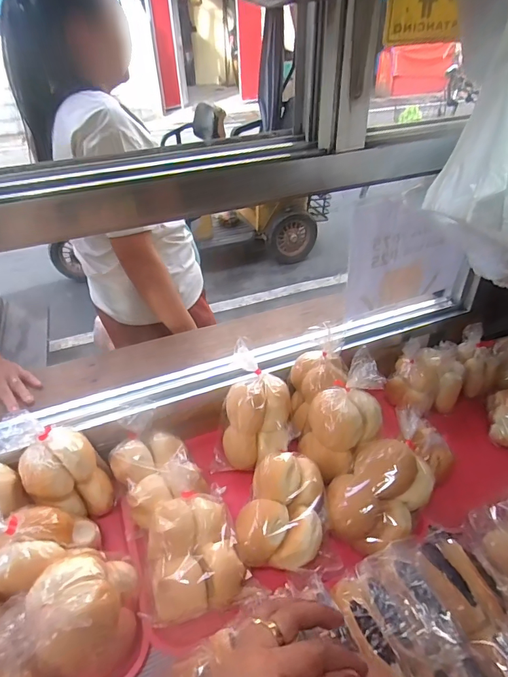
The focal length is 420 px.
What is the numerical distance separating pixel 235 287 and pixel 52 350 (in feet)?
3.619

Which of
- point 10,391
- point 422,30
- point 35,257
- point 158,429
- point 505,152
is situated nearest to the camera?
point 505,152

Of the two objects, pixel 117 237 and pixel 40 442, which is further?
pixel 117 237

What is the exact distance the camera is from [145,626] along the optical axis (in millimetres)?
512

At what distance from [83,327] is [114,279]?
1598 mm

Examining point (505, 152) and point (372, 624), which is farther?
point (372, 624)

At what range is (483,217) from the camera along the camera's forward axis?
13.66 inches

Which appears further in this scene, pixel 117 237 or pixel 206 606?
pixel 117 237

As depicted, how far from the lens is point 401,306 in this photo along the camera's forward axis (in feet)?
3.132

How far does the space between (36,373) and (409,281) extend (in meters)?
0.726

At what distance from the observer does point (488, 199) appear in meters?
0.344

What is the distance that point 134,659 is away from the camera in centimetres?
49.3

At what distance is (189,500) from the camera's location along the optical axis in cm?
57.6

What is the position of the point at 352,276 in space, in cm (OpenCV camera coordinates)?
(17.2, -10.8, 72.9)

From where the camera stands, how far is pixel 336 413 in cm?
60.7

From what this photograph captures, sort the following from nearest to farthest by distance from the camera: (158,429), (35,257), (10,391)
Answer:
(158,429) < (10,391) < (35,257)

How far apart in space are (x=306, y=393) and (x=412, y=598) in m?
0.309

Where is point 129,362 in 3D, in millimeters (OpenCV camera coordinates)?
(-257, 49, 862)

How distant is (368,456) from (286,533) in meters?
0.164

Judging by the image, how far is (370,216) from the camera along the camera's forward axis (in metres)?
0.653

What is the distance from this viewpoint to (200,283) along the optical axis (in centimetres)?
117.7

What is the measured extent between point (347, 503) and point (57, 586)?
36.0 centimetres

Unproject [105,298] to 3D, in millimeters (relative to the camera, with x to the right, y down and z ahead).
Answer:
(-382, -102, 1076)
